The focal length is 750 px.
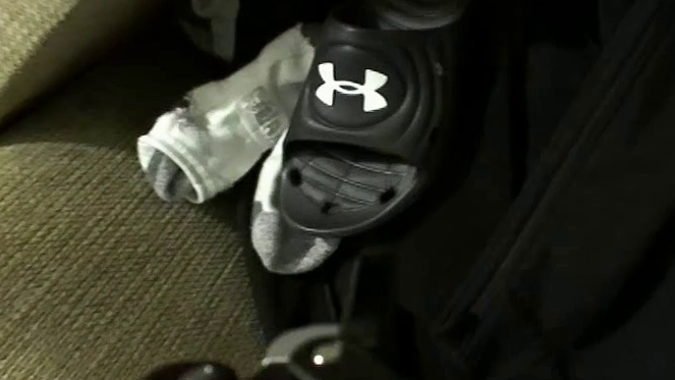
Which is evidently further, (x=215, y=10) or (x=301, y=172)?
(x=215, y=10)

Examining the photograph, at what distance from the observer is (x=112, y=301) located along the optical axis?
51.9 centimetres

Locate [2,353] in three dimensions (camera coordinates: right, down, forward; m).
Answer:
(-0.194, 0.097, 0.477)

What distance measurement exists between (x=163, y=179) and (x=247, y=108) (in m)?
0.077

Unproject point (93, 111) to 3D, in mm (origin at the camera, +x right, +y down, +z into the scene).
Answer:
(-180, -59, 601)

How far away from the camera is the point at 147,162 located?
0.550 m

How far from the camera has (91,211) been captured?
0.542 m

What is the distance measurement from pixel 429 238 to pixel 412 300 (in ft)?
0.149

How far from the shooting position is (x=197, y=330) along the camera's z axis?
1.776 ft

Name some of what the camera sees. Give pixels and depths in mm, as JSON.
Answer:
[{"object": "sofa", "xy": [78, 276], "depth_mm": 516}, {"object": "black slide sandal", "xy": [361, 106], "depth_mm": 498}]

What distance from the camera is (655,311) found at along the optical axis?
0.498 meters

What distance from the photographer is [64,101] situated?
1.978 feet

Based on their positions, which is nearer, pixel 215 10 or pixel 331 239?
pixel 331 239

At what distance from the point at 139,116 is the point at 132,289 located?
0.492ft

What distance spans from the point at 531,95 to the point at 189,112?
0.804 ft

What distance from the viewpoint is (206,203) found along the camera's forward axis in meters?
0.584

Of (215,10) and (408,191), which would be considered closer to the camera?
(408,191)

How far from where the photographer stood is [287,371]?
12.1cm
